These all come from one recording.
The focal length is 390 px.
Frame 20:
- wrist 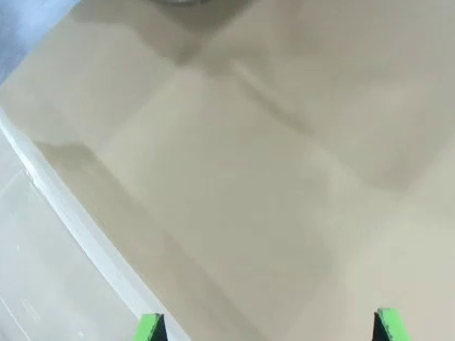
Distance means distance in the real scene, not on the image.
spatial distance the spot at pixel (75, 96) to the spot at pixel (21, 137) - 11 cm
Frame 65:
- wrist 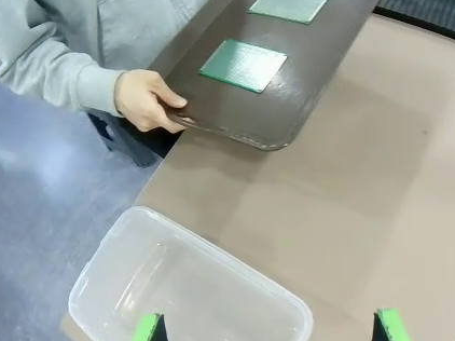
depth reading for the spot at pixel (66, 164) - 197 cm
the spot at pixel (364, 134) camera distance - 65 cm
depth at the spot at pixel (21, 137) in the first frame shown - 28 cm
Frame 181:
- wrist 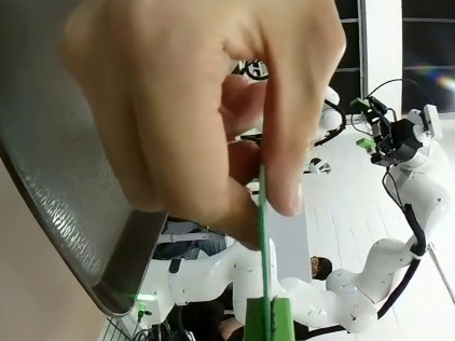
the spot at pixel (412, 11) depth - 479 cm
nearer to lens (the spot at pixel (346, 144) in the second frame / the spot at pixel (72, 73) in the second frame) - The spot at pixel (72, 73) in the second frame
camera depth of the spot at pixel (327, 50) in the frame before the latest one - 54 cm
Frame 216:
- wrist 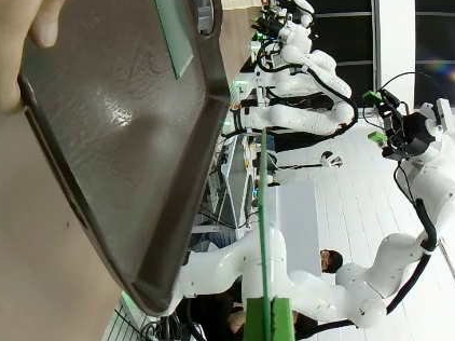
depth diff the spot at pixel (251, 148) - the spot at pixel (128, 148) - 251 cm
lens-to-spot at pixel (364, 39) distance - 524 cm
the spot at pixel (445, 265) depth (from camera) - 294 cm
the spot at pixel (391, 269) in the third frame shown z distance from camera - 94 cm
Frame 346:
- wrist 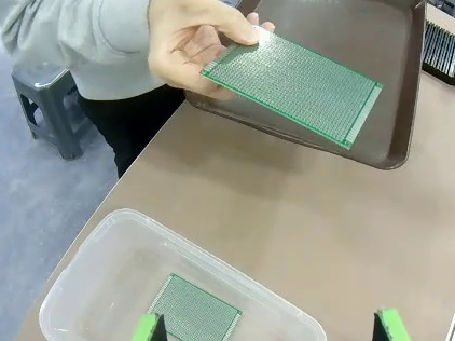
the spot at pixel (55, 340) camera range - 41 cm
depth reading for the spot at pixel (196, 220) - 60 cm
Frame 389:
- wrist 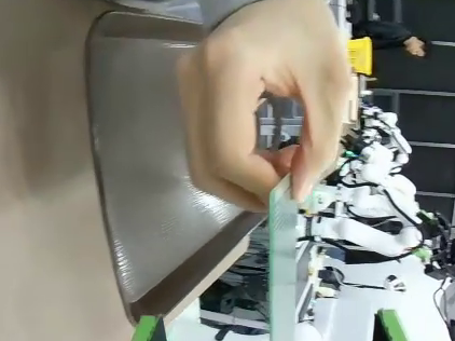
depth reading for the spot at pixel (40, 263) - 44 cm
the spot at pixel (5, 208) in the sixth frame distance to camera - 39 cm
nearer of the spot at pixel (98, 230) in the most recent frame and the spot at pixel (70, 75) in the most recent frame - The spot at pixel (70, 75) in the most recent frame
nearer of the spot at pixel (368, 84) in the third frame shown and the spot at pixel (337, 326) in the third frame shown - The spot at pixel (337, 326) in the third frame shown
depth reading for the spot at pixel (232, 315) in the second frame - 56 cm
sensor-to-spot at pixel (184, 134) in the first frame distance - 36 cm
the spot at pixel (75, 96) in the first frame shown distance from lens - 38 cm
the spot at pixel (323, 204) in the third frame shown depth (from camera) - 414 cm
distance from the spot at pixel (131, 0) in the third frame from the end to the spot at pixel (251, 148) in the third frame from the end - 250 cm
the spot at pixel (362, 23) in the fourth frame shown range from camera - 515 cm
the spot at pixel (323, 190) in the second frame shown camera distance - 62 cm
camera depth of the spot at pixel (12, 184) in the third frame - 42 cm
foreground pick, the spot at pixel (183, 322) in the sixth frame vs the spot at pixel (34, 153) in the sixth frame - The spot at pixel (34, 153) in the sixth frame
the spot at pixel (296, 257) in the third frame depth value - 214 cm
